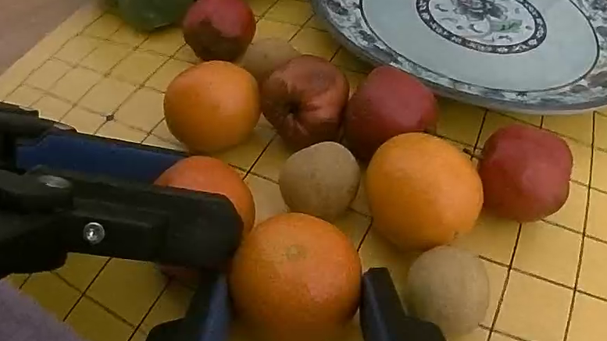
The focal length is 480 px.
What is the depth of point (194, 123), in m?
0.16
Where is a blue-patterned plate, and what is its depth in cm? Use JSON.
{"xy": [498, 20], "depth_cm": 21.6}
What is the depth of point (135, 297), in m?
0.14
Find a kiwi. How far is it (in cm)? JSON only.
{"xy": [320, 175], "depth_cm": 14.0}
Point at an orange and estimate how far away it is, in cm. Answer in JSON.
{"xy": [294, 281], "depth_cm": 10.7}
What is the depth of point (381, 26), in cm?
21.3
